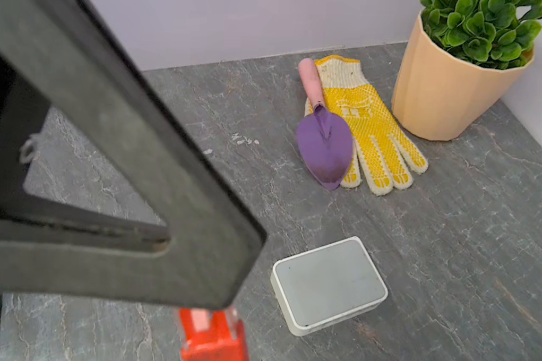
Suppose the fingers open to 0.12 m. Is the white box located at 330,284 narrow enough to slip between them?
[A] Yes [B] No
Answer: A
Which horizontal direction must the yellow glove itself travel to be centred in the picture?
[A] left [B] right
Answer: A
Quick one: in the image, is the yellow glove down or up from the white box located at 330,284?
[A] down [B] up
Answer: B
